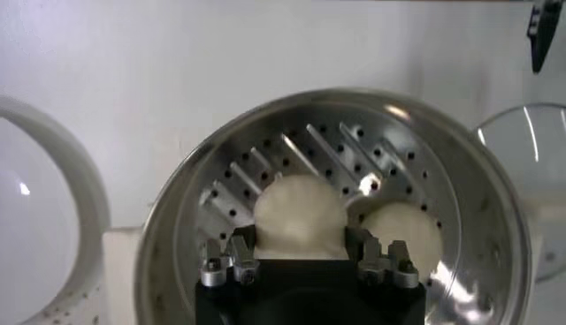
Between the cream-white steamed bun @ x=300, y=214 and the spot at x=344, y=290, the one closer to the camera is the spot at x=344, y=290.
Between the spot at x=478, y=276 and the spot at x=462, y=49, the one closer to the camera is the spot at x=478, y=276.
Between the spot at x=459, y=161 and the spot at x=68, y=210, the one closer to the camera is the spot at x=459, y=161.
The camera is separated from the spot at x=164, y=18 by 376 millimetres.
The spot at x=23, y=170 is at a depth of 381 millimetres.
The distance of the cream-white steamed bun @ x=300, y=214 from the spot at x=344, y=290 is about 88 millimetres.
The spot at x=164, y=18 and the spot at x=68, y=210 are 282 millimetres apart.
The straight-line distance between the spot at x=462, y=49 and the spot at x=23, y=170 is 619 millimetres.
